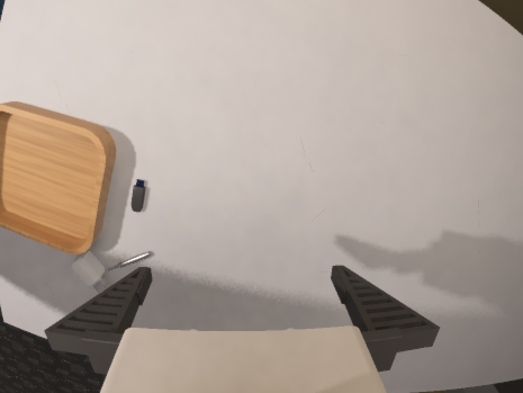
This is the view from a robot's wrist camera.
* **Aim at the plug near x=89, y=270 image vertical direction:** down
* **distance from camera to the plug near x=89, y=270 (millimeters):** 326
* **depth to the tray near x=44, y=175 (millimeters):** 309
